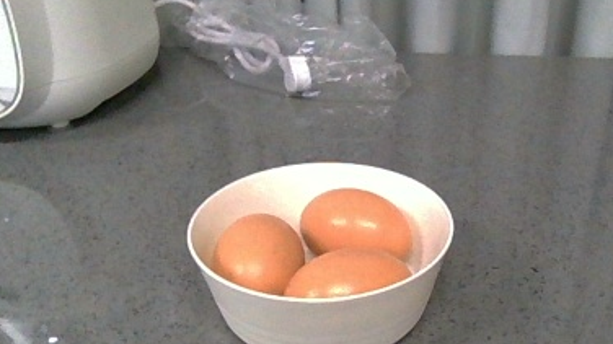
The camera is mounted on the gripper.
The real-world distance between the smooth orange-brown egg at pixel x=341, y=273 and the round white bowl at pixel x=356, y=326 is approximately 2.3 cm.
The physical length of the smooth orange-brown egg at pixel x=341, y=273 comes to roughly 4.8 cm.
